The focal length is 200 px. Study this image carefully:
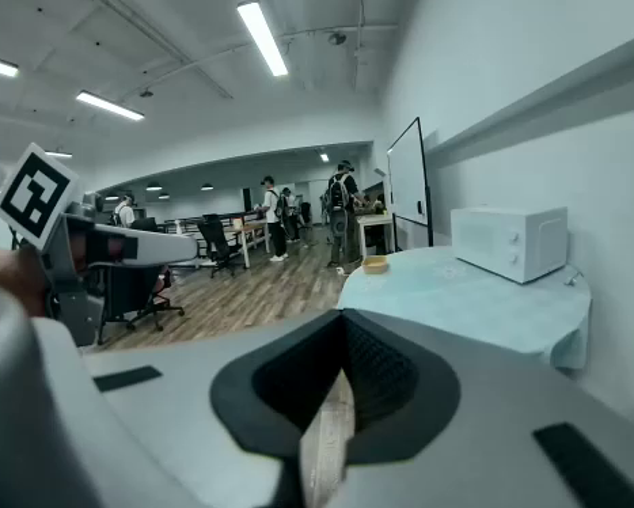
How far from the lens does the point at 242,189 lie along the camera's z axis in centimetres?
502.3

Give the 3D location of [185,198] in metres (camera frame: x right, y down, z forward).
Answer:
(-3.760, -1.400, 5.278)

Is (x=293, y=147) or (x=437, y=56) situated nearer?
(x=437, y=56)

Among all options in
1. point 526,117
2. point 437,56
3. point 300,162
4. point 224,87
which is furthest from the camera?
point 300,162

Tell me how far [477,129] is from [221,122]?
426.1 cm

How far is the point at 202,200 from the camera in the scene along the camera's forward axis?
207.27 inches

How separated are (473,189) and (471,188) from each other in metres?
0.02

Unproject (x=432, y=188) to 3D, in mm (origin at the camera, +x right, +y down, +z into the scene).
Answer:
(1217, -669, 1870)

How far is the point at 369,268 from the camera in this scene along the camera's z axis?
0.96 meters

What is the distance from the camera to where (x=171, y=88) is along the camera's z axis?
108.01 inches

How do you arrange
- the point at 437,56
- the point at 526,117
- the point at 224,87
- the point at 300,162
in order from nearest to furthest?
the point at 526,117 → the point at 437,56 → the point at 224,87 → the point at 300,162

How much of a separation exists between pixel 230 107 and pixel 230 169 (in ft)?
5.97

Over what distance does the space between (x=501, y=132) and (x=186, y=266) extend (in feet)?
17.91

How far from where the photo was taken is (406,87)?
1.59 meters

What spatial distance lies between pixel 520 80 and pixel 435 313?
1000mm

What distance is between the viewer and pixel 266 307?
237.9cm

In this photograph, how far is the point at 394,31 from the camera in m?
1.41

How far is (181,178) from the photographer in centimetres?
512.0

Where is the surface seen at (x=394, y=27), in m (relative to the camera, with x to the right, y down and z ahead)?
(0.768, -2.437, 1.299)

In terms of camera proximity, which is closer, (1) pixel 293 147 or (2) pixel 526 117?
(2) pixel 526 117

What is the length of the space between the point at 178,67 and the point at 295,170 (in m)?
3.32

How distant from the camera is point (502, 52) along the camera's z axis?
0.40 m

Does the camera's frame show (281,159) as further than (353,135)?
Yes
